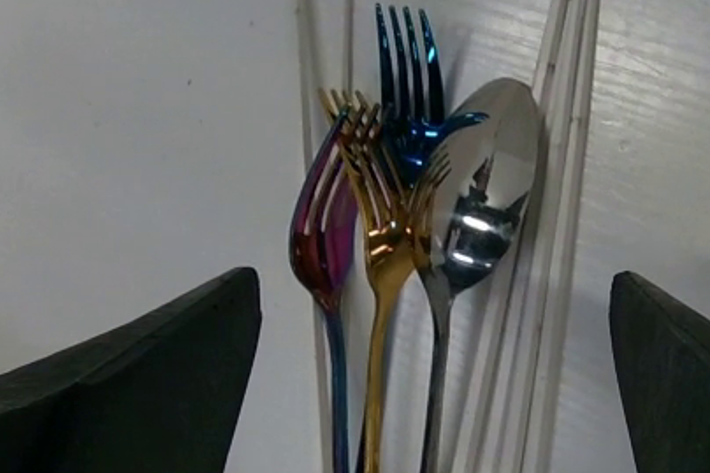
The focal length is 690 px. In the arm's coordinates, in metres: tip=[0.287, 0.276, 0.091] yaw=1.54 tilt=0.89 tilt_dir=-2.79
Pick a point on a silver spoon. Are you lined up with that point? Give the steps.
Silver spoon: at (468, 225)
Going straight down, the gripper lands at: (538, 247)
Offset right in the picture ~ -0.020 m
Offset up in the picture ~ 0.006 m
Picture right, in the arm's axes = (cos(yaw), sin(yaw)) = (cos(1.54), sin(1.54)) = (0.031, 1.000)
Picture up, in the arm's axes = (-sin(yaw), cos(yaw)) = (-1.000, 0.031)
Move = offset right * picture right + offset up * picture up = -0.020 * (0.031, 1.000) + 0.006 * (-1.000, 0.031) = (-0.007, -0.020) m
Target = tip + move = (0.287, 0.276) + (-0.007, -0.020) = (0.280, 0.256) m
Distance to move = sqrt((-0.007)**2 + (-0.020)**2) = 0.021 m
Lined up (within 0.02 m)? 0.021 >= 0.02, so no
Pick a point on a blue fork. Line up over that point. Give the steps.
Blue fork: at (417, 123)
Going straight down, the gripper lands at: (538, 247)
Offset right in the picture ~ -0.040 m
Offset up in the picture ~ 0.038 m
Picture right, in the arm's axes = (cos(yaw), sin(yaw)) = (cos(1.54), sin(1.54)) = (0.031, 1.000)
Picture up, in the arm's axes = (-sin(yaw), cos(yaw)) = (-1.000, 0.031)
Move = offset right * picture right + offset up * picture up = -0.040 * (0.031, 1.000) + 0.038 * (-1.000, 0.031) = (-0.039, -0.039) m
Target = tip + move = (0.287, 0.276) + (-0.039, -0.039) = (0.248, 0.237) m
Distance to move = sqrt((-0.039)**2 + (-0.039)**2) = 0.055 m
Lined up before moving (within 0.02 m)? 0.055 >= 0.02, so no
